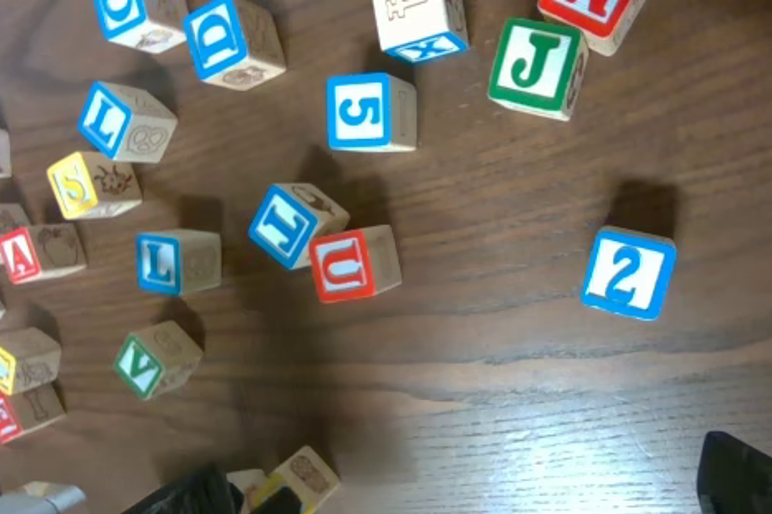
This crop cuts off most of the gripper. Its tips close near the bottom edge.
On which side, left or right, of the fingers is the pale yellow-faced cube @ 96,189?
Answer: Left
How far in front of the tool tip does the pale yellow-faced cube @ 96,189 sit along the approach axis, ignoring sideways offset?
Answer: 214 millimeters
